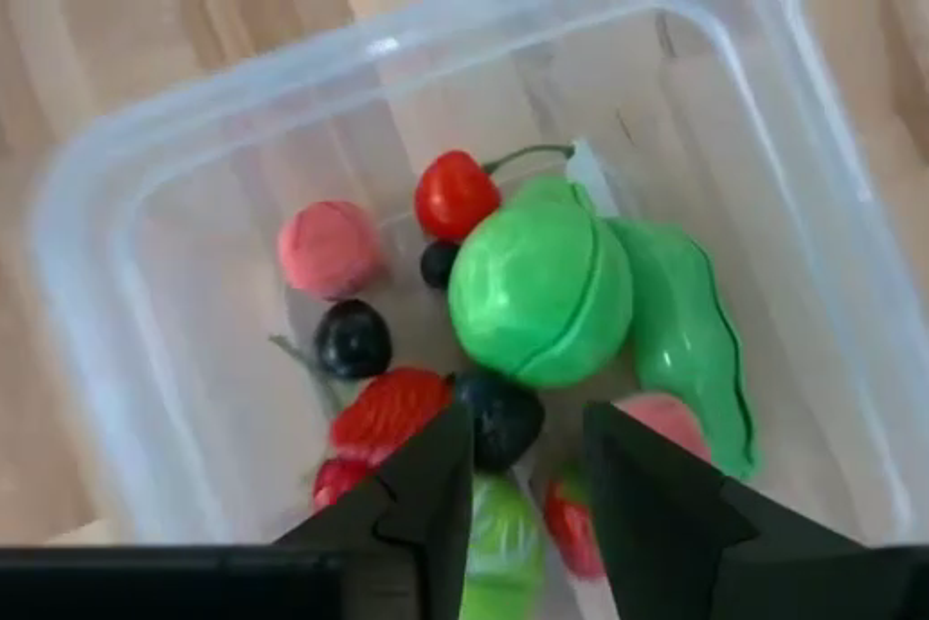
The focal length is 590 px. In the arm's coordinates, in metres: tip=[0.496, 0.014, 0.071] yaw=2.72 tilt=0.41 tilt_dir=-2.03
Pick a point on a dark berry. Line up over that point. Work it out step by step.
Dark berry: at (499, 419)
Spot straight below the gripper: (520, 411)
Offset right in the image ≈ -0.006 m
Offset up in the image ≈ -0.002 m
Image right, in the arm's axes = (cos(yaw), sin(yaw)) = (cos(2.72), sin(2.72)) = (-0.912, 0.409)
Image up, in the arm's axes = (-sin(yaw), cos(yaw)) = (-0.409, -0.912)
Move = offset right · image right + offset up · image up = -0.006 · (-0.912, 0.409) + (-0.002) · (-0.409, -0.912) = (0.006, -0.001) m
New position = tip + move = (0.496, 0.014) + (0.006, -0.001) = (0.502, 0.013) m
Length of the move = √(0.006² + (-0.001)²) = 0.006 m
Lined up before the move (within 0.02 m)? 0.006 < 0.02, so yes
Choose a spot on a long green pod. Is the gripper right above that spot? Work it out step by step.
Long green pod: at (688, 352)
Spot straight below the gripper: (520, 411)
Offset right in the image ≈ 0.043 m
Offset up in the image ≈ 0.016 m
Image right, in the arm's axes = (cos(yaw), sin(yaw)) = (cos(2.72), sin(2.72)) = (-0.912, 0.409)
Image up, in the arm's axes = (-sin(yaw), cos(yaw)) = (-0.409, -0.912)
Move = offset right · image right + offset up · image up = 0.043 · (-0.912, 0.409) + 0.016 · (-0.409, -0.912) = (-0.046, 0.003) m
New position = tip + move = (0.496, 0.014) + (-0.046, 0.003) = (0.450, 0.017) m
Length of the move = √((-0.046)² + 0.003²) = 0.046 m
Lined up (within 0.02 m)? 0.046 ≥ 0.02, so no
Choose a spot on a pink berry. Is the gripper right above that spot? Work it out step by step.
Pink berry: at (328, 246)
Spot straight below the gripper: (520, 411)
Offset right in the image ≈ -0.053 m
Offset up in the image ≈ 0.047 m
Image right, in the arm's axes = (cos(yaw), sin(yaw)) = (cos(2.72), sin(2.72)) = (-0.912, 0.409)
Image up, in the arm's axes = (-sin(yaw), cos(yaw)) = (-0.409, -0.912)
Move = offset right · image right + offset up · image up = -0.053 · (-0.912, 0.409) + 0.047 · (-0.409, -0.912) = (0.029, -0.065) m
New position = tip + move = (0.496, 0.014) + (0.029, -0.065) = (0.525, -0.051) m
Length of the move = √(0.029² + (-0.065)²) = 0.071 m
Lined up (within 0.02 m)? 0.071 ≥ 0.02, so no
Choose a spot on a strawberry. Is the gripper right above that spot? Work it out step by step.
Strawberry: at (387, 410)
Spot straight below the gripper: (520, 411)
Offset right in the image ≈ -0.035 m
Offset up in the image ≈ 0.001 m
Image right, in the arm's axes = (cos(yaw), sin(yaw)) = (cos(2.72), sin(2.72)) = (-0.912, 0.409)
Image up, in the arm's axes = (-sin(yaw), cos(yaw)) = (-0.409, -0.912)
Move = offset right · image right + offset up · image up = -0.035 · (-0.912, 0.409) + 0.001 · (-0.409, -0.912) = (0.032, -0.015) m
New position = tip + move = (0.496, 0.014) + (0.032, -0.015) = (0.528, -0.001) m
Length of the move = √(0.032² + (-0.015)²) = 0.035 m
Lined up (within 0.02 m)? 0.035 ≥ 0.02, so no
